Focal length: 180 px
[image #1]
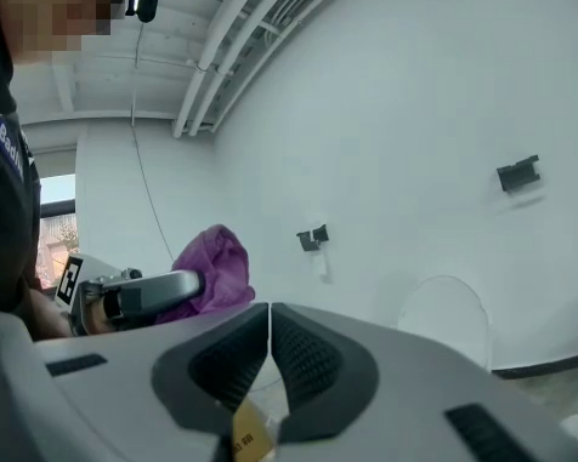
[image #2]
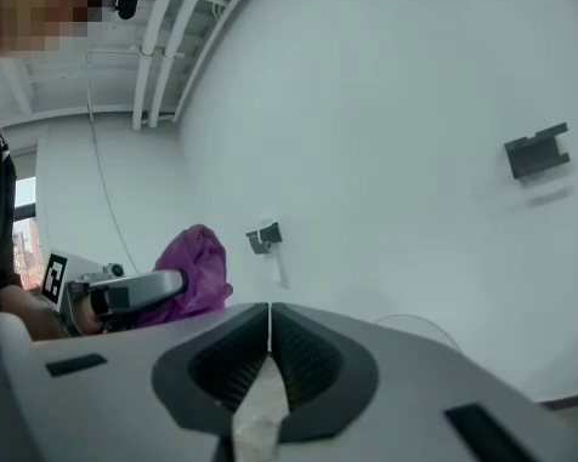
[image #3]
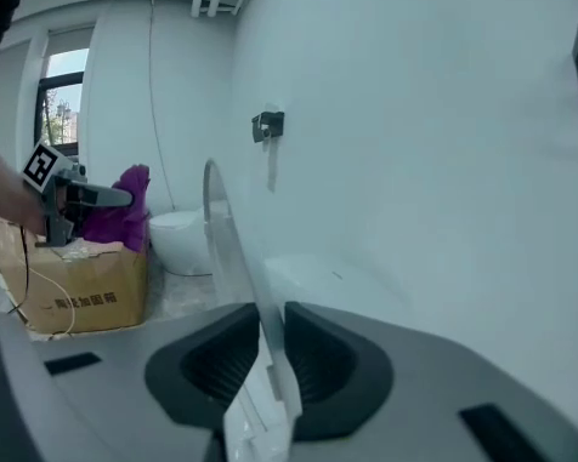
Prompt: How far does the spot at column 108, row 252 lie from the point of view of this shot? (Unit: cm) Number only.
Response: 61.8

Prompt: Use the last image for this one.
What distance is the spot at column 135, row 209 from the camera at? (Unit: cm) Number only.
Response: 23.5

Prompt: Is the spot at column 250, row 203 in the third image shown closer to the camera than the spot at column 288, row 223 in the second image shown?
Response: no

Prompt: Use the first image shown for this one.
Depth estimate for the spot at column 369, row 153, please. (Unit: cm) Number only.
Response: 90.2

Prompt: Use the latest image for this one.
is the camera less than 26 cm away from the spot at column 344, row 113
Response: no

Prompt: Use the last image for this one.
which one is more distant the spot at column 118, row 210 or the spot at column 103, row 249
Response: spot at column 103, row 249

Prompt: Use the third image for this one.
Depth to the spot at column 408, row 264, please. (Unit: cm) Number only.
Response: 40.7

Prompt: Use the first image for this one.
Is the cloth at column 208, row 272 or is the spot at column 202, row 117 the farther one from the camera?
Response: spot at column 202, row 117

